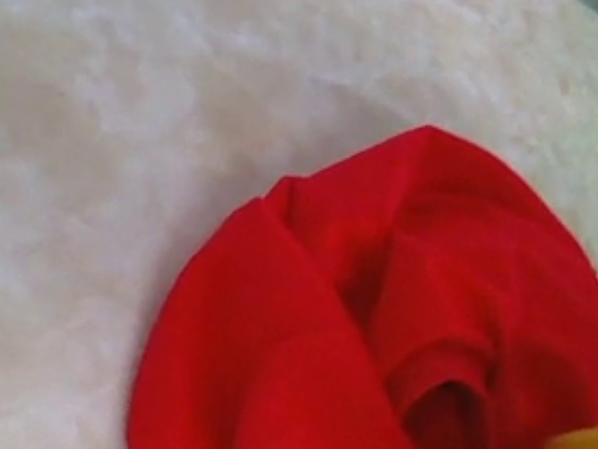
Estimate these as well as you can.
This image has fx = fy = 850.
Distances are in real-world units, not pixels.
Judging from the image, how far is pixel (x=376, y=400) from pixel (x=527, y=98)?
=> I get 12.8 in.
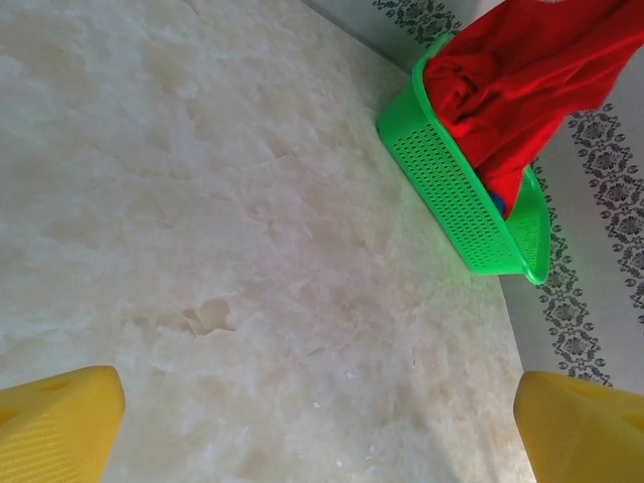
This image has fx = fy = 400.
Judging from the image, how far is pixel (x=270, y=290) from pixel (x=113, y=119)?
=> I get 7.3 in.
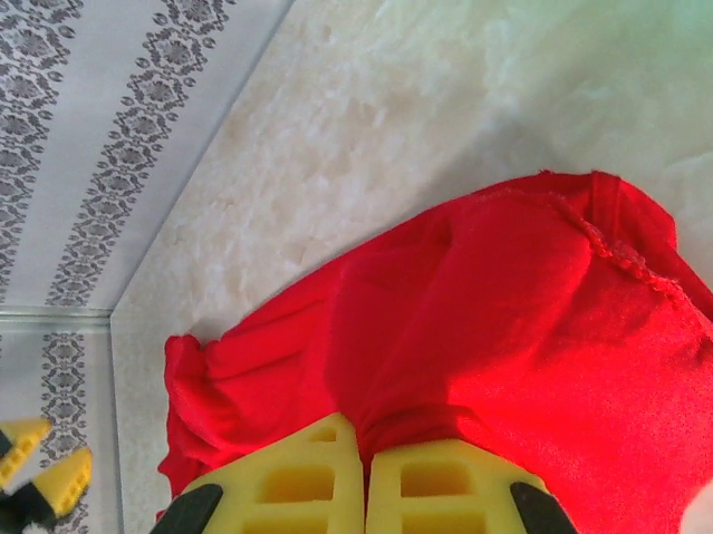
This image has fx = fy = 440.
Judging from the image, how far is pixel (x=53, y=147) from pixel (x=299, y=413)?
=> I get 19.6 in.
